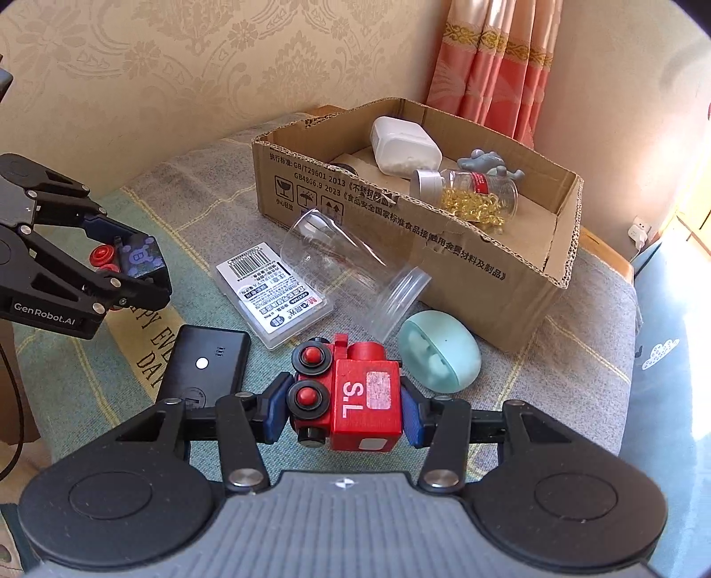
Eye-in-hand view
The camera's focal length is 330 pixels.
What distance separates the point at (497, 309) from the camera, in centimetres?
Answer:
About 19.5 cm.
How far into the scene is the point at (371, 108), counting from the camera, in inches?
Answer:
About 13.2 in.
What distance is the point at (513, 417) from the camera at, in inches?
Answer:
About 3.1 in.
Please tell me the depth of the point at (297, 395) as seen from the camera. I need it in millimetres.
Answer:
About 118 mm.
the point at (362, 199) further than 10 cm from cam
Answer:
Yes.
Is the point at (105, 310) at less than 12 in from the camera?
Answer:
Yes.
